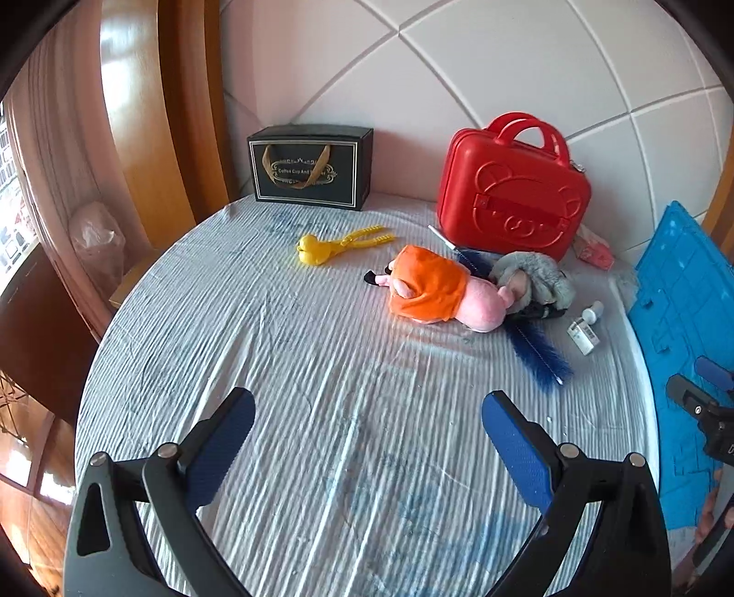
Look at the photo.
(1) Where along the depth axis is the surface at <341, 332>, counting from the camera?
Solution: approx. 15.7 in
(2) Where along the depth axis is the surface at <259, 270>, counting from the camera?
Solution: approx. 18.7 in
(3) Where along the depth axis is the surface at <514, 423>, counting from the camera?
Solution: approx. 3.3 in
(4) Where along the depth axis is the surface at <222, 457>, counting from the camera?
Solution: approx. 3.0 in
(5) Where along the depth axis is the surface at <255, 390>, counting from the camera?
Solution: approx. 13.1 in
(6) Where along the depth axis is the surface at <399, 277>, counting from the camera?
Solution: approx. 14.2 in
